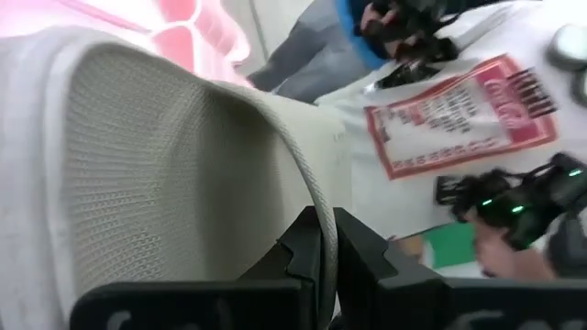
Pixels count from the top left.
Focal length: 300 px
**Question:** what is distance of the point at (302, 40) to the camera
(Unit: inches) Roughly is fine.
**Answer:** approx. 49in

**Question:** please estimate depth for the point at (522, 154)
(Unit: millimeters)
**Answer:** approx. 630mm

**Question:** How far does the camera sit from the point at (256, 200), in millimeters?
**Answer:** approx. 152mm

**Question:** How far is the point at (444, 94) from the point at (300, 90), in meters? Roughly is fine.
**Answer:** approx. 0.72m

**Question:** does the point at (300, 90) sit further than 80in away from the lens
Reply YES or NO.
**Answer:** NO

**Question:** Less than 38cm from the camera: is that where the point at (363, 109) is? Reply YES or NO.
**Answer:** NO

